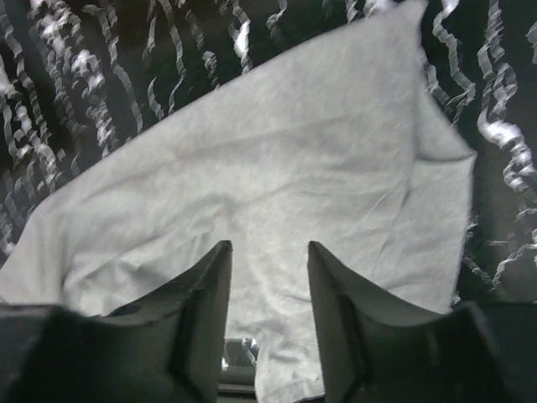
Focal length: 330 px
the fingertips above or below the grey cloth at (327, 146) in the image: below
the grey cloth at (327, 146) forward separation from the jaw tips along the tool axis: 15.7 cm
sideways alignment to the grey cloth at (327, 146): 5.4 cm to the right
